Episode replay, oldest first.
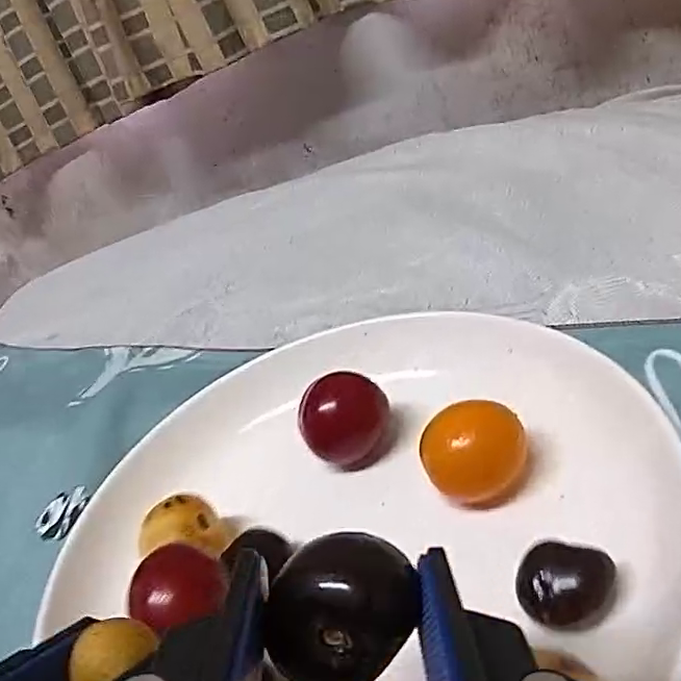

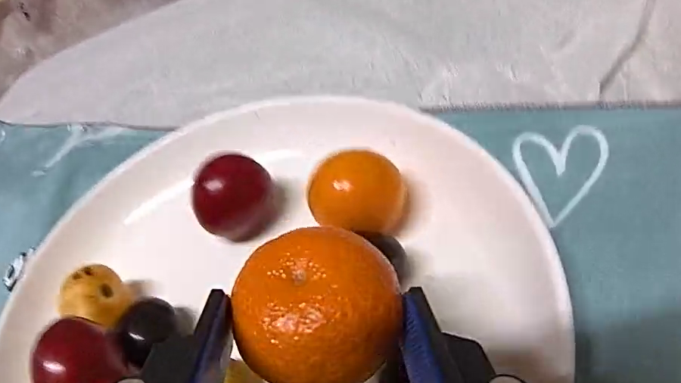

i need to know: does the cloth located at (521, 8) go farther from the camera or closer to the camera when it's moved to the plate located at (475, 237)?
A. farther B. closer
B. closer
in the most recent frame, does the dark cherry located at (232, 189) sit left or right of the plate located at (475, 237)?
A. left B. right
A. left
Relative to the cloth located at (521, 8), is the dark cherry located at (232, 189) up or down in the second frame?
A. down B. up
A. down
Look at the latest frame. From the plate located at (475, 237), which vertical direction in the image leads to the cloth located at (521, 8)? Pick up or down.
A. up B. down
A. up
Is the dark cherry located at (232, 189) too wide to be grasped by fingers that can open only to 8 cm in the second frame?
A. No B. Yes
A. No
